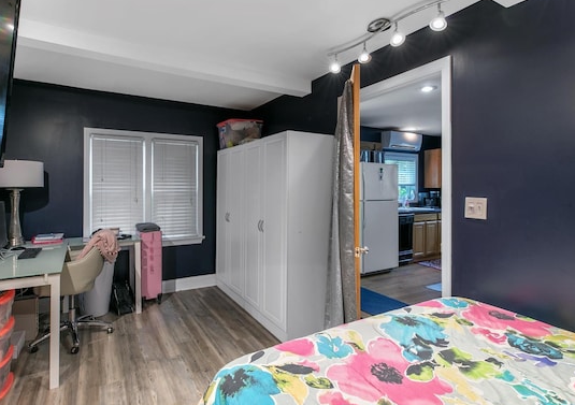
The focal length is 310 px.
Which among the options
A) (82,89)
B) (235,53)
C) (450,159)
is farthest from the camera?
(82,89)

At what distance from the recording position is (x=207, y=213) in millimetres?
4188

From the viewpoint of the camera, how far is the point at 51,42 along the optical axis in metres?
2.01

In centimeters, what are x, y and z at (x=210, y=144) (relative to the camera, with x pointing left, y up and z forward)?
(107, 80, 413)

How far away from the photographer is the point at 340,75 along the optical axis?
2874 mm

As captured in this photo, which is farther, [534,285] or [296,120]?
[296,120]

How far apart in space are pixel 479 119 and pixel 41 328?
4.04 metres

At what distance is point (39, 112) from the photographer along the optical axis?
3091 mm

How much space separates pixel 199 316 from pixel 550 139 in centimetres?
318

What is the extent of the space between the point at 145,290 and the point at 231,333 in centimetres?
123

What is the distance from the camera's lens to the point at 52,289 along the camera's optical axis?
2.03 meters

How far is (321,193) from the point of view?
285cm

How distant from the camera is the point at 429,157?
633 cm

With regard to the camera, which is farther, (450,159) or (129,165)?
(129,165)

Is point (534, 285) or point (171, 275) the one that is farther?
point (171, 275)

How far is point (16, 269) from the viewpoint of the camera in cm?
205

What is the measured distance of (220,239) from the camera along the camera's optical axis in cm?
403

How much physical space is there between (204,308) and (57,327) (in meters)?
1.55

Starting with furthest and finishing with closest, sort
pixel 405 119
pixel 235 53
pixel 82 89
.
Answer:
pixel 405 119
pixel 82 89
pixel 235 53

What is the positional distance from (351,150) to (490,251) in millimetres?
1025

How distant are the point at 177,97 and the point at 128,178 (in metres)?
1.16

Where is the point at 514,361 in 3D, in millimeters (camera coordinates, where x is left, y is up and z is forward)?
(-822, -578, 1203)

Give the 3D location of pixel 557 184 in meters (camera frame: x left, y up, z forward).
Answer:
(-1.31, 0.09, 1.60)
